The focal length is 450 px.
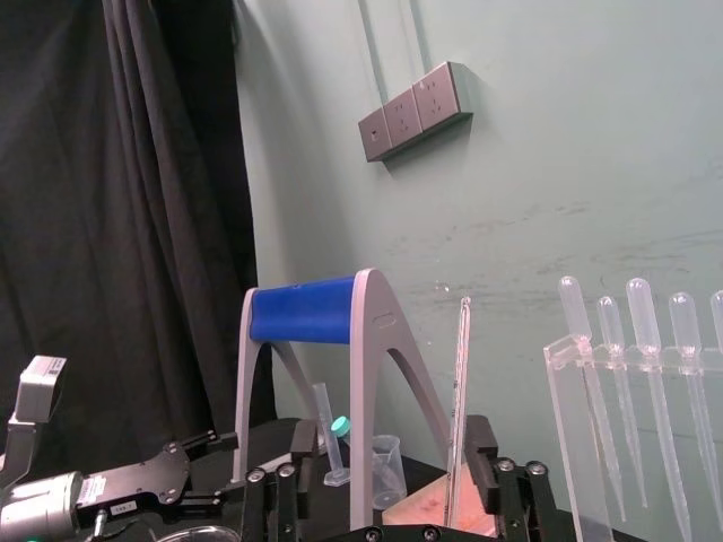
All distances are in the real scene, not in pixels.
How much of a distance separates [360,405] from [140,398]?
956mm

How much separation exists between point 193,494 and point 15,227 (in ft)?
3.353

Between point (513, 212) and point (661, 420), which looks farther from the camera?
point (513, 212)

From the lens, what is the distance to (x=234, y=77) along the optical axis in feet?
4.362

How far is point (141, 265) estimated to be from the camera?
3.705ft

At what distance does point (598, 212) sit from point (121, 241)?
1.103 metres

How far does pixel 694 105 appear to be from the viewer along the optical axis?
1.661 feet

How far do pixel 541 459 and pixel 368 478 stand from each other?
48.3cm

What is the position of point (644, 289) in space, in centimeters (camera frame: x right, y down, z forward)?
(18.8, 0.8, 29.8)

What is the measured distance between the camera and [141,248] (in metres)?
1.087

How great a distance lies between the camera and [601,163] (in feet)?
1.959

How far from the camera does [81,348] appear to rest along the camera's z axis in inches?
44.59

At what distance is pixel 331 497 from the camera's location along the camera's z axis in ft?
1.843

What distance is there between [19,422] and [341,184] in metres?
0.833

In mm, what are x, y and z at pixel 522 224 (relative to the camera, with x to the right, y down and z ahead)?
(250, -87, 710)

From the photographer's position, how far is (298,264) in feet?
4.343

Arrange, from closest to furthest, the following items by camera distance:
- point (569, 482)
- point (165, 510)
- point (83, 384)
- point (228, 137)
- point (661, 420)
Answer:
1. point (661, 420)
2. point (569, 482)
3. point (165, 510)
4. point (83, 384)
5. point (228, 137)

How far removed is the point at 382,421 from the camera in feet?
3.676

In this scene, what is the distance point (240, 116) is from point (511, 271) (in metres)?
0.977

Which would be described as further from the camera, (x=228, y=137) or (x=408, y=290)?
(x=228, y=137)

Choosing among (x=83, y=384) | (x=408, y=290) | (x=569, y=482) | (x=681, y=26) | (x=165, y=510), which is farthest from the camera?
(x=83, y=384)

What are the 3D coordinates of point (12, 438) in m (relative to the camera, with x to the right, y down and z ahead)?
(-0.285, 0.130, 0.356)
